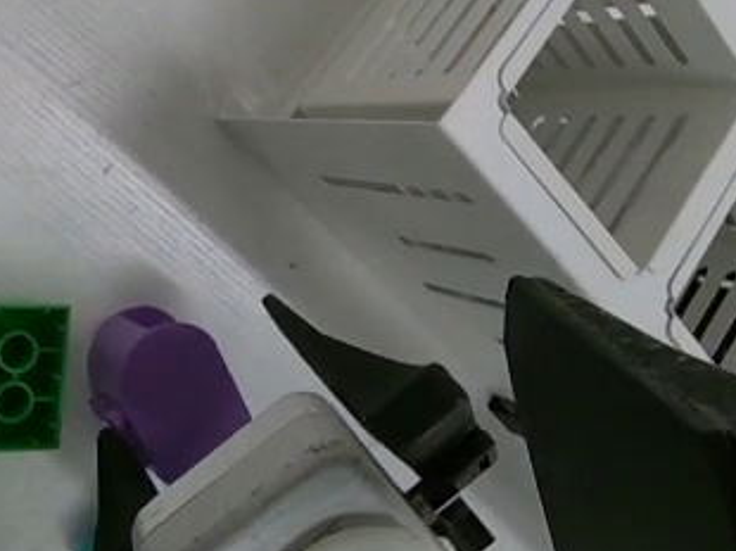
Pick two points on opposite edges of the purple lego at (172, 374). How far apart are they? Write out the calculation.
Actual span ≈ 4.3 cm
Opposite edges: (116, 431), (210, 337)
Span in pixels = sqrt((210 - 116)^2 + (431 - 337)^2) = 133 px
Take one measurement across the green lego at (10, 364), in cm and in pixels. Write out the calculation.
Actual span ≈ 4.6 cm
Opposite edges: (5, 450), (14, 308)
Span in pixels = sqrt((14 - 5)^2 + (450 - 308)^2) = 142 px
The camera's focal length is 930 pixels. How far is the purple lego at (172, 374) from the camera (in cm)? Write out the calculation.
Distance from the camera = focal length * actual span / span in pixels = 930 * 4.3 / 133 = 30.1 cm
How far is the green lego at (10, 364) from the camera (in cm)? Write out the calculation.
Distance from the camera = focal length * actual span / span in pixels = 930 * 4.6 / 142 = 30.1 cm
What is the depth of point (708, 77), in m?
0.298
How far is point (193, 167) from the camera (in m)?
0.340
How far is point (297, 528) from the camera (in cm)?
13.8
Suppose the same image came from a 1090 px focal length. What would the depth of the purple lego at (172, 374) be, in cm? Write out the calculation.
Distance from the camera = focal length * actual span / span in pixels = 1090 * 4.3 / 133 = 35.2 cm
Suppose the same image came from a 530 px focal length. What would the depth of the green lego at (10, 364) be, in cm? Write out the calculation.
Distance from the camera = focal length * actual span / span in pixels = 530 * 4.6 / 142 = 17.2 cm
